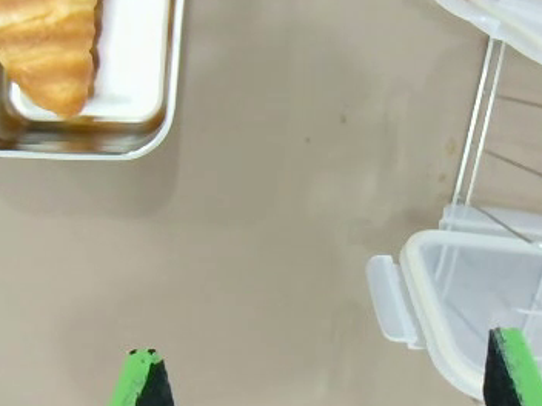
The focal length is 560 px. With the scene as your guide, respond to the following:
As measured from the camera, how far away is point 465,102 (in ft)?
1.173

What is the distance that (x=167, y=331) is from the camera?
39.4 cm

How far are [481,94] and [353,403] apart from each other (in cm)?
25.6

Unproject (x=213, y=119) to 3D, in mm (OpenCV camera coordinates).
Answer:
(-37, -53, 351)

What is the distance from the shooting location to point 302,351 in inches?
15.99

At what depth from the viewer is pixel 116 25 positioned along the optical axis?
1.081 feet

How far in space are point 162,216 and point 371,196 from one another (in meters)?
0.140

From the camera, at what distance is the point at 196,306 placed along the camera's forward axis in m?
0.389

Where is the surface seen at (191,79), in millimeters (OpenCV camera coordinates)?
(-50, -77, 343)

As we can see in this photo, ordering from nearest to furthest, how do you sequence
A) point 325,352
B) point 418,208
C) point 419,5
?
point 419,5 → point 418,208 → point 325,352

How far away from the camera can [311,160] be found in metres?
0.364

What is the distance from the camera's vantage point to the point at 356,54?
345 millimetres

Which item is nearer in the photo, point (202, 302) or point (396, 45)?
point (396, 45)

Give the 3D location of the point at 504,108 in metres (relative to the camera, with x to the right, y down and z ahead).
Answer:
(0.159, -0.067, 0.360)

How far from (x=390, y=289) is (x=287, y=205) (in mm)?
100

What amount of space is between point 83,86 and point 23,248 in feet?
0.431

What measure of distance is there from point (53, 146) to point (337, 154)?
0.588 feet

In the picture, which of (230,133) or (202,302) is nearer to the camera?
(230,133)

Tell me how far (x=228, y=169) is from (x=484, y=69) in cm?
18.3

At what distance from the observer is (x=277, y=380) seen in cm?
41.2

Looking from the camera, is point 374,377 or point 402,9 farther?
point 374,377

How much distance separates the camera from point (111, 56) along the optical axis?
13.18 inches

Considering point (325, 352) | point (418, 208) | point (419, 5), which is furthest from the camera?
point (325, 352)
